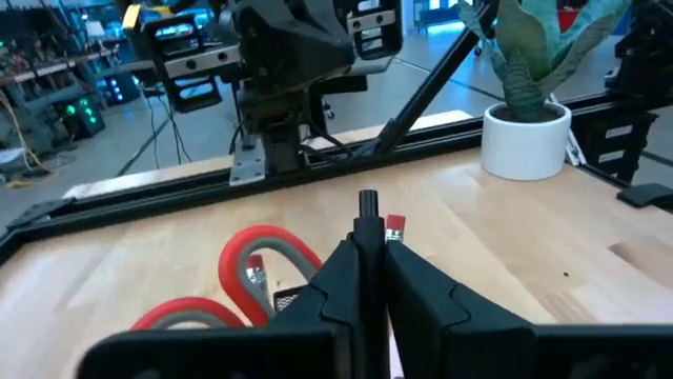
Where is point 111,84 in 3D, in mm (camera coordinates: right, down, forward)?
(-2955, -1408, 4384)

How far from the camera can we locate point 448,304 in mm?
65

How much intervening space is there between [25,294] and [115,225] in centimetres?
12.1

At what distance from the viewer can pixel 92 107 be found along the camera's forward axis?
153.96 inches

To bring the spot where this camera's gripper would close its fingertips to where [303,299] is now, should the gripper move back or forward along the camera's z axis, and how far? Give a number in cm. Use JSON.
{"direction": "back", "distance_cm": 4.1}

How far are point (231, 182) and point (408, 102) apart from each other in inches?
10.76

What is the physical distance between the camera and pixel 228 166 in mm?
543

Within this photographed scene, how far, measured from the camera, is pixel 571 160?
43.4 cm

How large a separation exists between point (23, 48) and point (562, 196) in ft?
15.830

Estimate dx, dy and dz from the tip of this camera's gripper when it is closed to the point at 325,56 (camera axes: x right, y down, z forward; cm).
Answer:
(-1.8, -9.6, 8.2)

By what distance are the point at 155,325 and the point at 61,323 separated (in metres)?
0.296

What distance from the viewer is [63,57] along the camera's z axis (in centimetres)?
374.0

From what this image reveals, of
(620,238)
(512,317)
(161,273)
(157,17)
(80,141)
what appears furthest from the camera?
(80,141)

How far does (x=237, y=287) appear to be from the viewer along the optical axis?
0.359 feet

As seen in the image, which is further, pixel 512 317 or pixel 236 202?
pixel 236 202

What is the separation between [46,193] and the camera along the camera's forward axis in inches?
105.41

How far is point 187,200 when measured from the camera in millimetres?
467

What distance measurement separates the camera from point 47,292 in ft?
1.165

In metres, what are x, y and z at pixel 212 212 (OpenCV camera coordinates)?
(-0.169, 0.026, 0.455)

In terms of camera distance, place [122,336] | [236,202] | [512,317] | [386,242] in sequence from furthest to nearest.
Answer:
[236,202], [386,242], [512,317], [122,336]

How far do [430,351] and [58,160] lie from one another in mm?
4306

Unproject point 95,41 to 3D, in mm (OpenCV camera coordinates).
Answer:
(-2852, -1769, 3934)

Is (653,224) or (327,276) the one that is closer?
(327,276)

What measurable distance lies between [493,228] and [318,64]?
25.1cm

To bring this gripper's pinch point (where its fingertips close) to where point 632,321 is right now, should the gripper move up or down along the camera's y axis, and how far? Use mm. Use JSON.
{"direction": "down", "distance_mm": 72}

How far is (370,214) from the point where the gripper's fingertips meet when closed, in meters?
0.012
